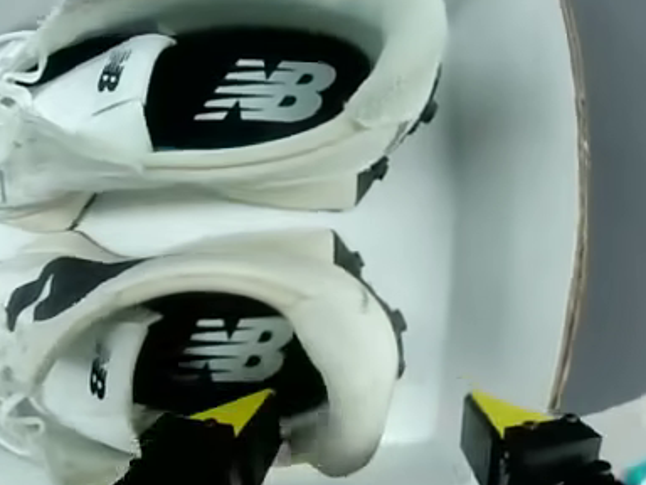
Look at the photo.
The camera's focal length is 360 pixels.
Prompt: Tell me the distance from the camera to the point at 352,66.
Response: 14 cm

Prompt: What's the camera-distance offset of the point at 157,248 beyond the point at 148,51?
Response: 8 cm

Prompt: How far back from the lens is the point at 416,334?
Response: 19 cm

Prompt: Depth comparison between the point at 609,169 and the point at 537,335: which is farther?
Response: The point at 609,169

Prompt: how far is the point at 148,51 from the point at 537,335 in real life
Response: 17 cm

